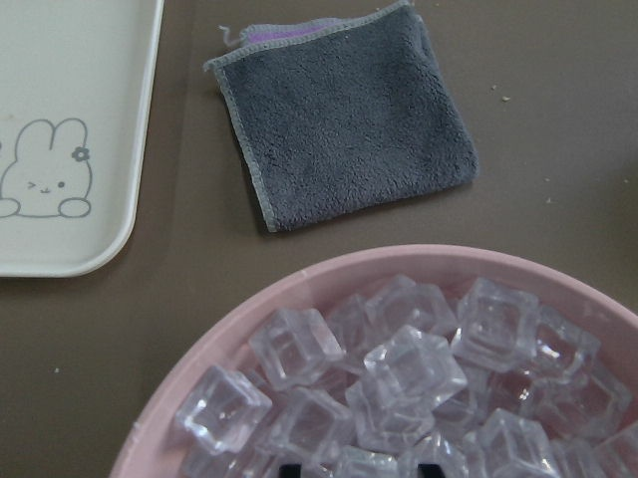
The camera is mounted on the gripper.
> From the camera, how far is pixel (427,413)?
It's roughly 16.0 cm from the lens.
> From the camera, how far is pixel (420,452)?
It's roughly 16.4 cm from the lens.
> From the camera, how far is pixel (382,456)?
It's roughly 16.6 cm from the lens.
